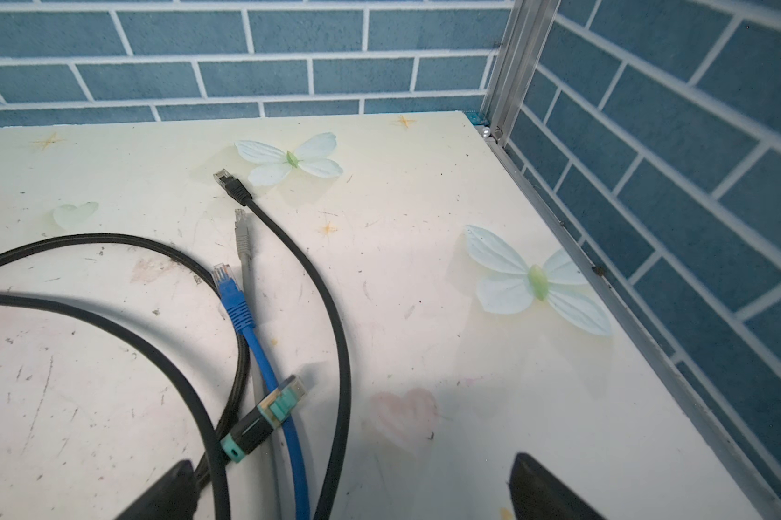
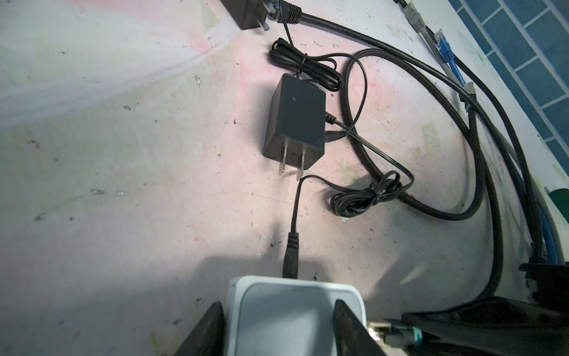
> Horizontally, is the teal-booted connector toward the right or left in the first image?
Left
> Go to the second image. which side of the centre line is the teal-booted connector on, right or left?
Right
